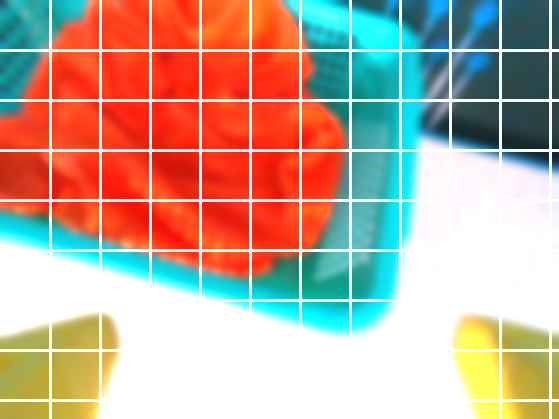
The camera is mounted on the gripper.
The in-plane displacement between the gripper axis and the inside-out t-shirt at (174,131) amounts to 0.09 m left and 0.00 m up.
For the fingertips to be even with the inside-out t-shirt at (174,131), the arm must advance 0.21 m.
